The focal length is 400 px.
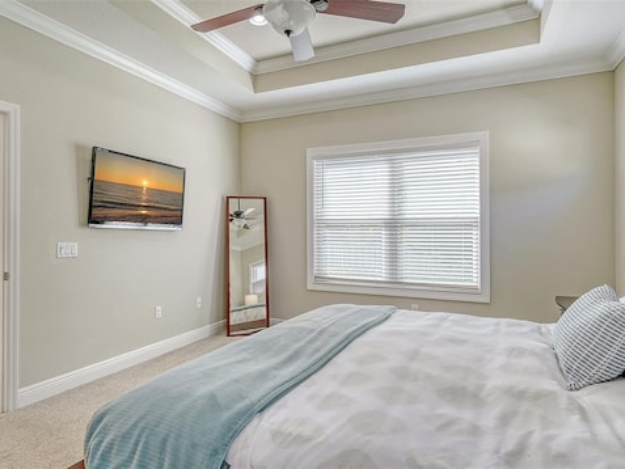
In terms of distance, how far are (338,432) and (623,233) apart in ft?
11.7

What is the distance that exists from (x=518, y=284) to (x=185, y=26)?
3.88 meters

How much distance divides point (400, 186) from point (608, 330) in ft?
10.2

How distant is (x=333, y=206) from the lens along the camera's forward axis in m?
4.83

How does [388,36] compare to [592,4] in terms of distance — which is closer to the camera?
[592,4]

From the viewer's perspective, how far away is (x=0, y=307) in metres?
2.67

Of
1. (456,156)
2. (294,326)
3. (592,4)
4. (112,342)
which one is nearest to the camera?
(294,326)

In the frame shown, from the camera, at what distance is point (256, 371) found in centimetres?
151

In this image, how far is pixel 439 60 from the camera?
3.66 meters

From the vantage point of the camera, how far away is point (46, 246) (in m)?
2.92

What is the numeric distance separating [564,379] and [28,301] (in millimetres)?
3225

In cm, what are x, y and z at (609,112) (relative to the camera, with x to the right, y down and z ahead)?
(265, -110, 370)

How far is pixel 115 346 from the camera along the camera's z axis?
3.50 m

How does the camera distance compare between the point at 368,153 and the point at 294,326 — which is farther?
the point at 368,153

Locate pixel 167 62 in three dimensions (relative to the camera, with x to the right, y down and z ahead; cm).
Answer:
(-131, -154, 355)

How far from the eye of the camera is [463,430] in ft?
3.65

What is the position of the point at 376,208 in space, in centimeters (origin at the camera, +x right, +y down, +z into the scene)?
(73, -29, 464)

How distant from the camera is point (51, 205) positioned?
9.71ft

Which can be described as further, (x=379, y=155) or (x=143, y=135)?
(x=379, y=155)

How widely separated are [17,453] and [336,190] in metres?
3.70

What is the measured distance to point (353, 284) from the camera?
4670mm

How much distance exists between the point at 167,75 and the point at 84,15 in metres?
1.09

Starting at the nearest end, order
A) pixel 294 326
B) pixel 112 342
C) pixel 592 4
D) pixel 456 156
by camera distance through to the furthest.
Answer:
1. pixel 294 326
2. pixel 592 4
3. pixel 112 342
4. pixel 456 156
